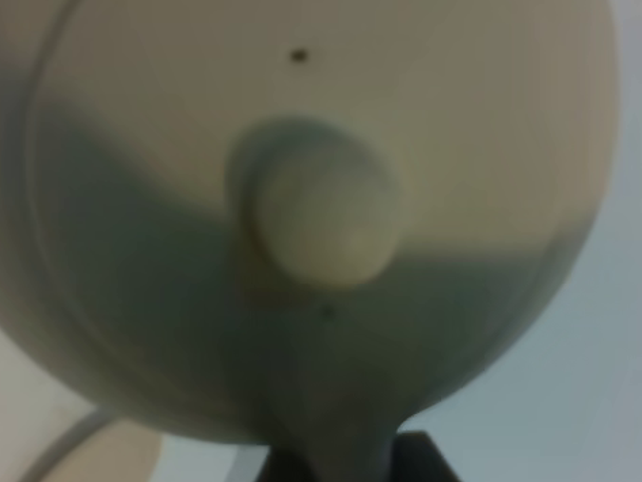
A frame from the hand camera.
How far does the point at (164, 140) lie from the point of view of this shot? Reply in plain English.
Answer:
Judging by eye, the point at (164, 140) is 15.8 centimetres from the camera.
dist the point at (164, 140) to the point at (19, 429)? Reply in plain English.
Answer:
Measured point to point, the point at (164, 140) and the point at (19, 429) are 21.0 centimetres apart.
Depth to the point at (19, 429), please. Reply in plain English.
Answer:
The point at (19, 429) sits 32.4 centimetres from the camera.
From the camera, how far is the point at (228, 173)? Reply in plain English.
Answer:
The point at (228, 173) lies at roughly 16.2 centimetres from the camera.
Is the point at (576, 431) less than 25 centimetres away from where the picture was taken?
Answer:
Nope.
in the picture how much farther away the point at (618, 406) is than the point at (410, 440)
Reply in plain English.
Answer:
The distance from the camera to the point at (618, 406) exceeds that to the point at (410, 440) by 38.6 centimetres.
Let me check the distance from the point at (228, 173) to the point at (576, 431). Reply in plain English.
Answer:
The distance separating the point at (228, 173) and the point at (576, 431) is roughly 41.3 centimetres.
